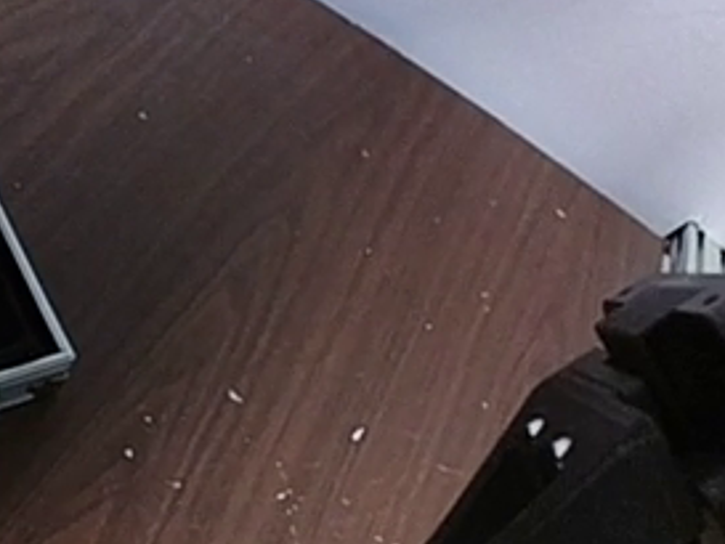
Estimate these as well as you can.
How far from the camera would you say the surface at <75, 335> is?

0.411 meters

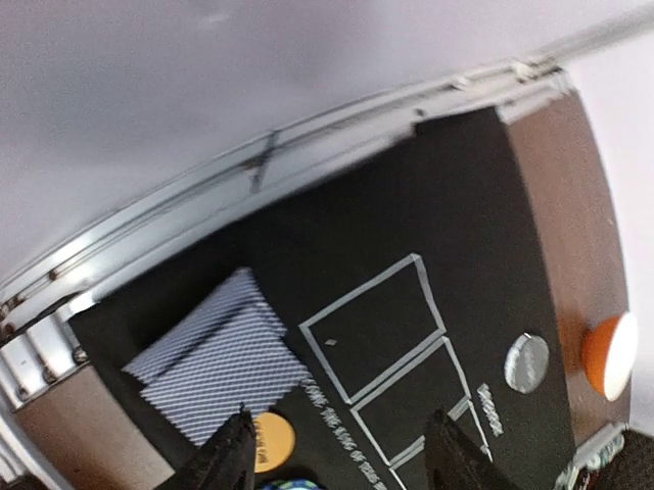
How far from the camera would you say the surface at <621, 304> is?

0.439 meters

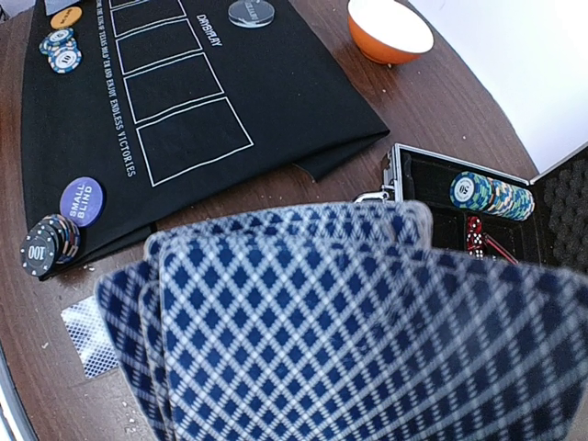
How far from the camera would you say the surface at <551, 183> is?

0.291 meters

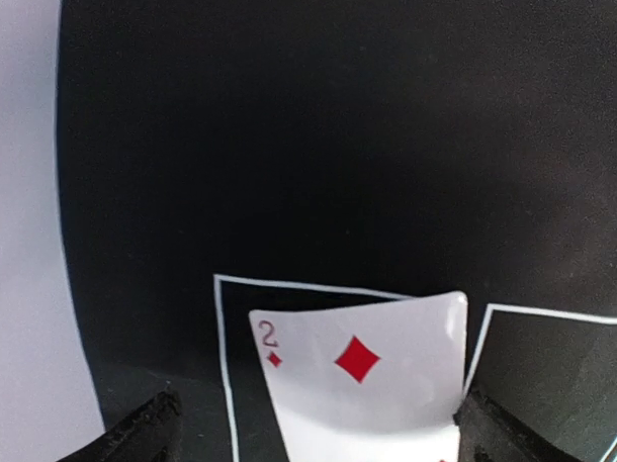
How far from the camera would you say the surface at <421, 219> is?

0.080 meters

